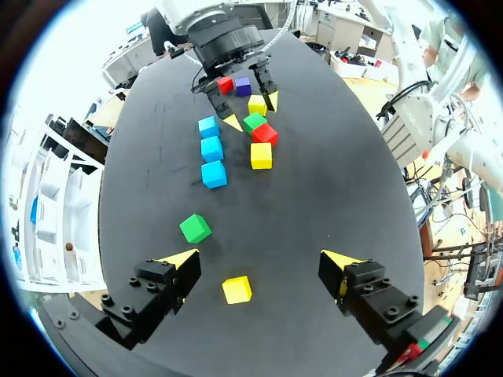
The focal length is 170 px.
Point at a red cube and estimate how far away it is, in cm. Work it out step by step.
Pixel: (264, 133)
Opposite edges: (252, 131), (278, 135)
Size in the image = √((278 − 252)² + (135 − 131)²) = 26 px
Real size ≈ 4.1 cm
Distance from the camera = focal length × real size / size in the image = 170 × 4.1 / 26 = 26.8 cm
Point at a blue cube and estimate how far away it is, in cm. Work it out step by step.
Pixel: (214, 174)
Opposite edges: (210, 162), (216, 187)
Size in the image = √((216 − 210)² + (187 − 162)²) = 26 px
Real size ≈ 3.8 cm
Distance from the camera = focal length × real size / size in the image = 170 × 3.8 / 26 = 24.8 cm
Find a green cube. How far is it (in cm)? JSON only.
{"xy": [194, 228], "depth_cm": 21.1}
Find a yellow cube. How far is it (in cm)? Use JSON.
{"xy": [236, 287], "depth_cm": 18.5}
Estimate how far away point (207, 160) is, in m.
0.26
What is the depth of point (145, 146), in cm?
30.1
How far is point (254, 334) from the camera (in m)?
0.18
